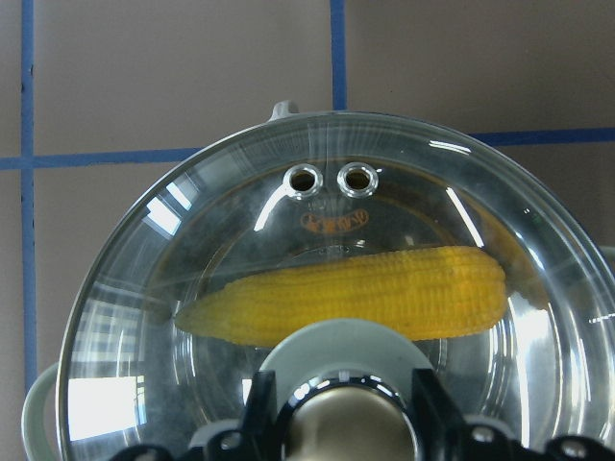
Along the viewing direction, how far away is point (257,119)? Answer in a sentence. The camera sees point (257,119) at a depth of 0.333 meters.
Estimate the real-world distance between point (499,46) and point (163,112). Answer in a sentence. Point (499,46) and point (163,112) are 0.255 meters apart.
From the camera, how far is point (539,229)? Answer in a sentence. The estimated depth of point (539,229) from the camera is 0.196 meters.
Point (150,42) is how far from the camera? Answer in a sentence. The camera is separated from point (150,42) by 0.339 meters.
How much distance separates the camera from point (499,46)? Answer in a sentence. Point (499,46) lies at roughly 0.326 meters from the camera.
Ranking point (235,309) and point (163,112) by distance from the camera, which comes out farther? Answer in a sentence. Between point (235,309) and point (163,112), the more distant from the lens is point (163,112).
Please tell me the depth of point (491,162) as seen from the camera. Answer in a sentence. The z-distance from the camera to point (491,162) is 0.195 meters.
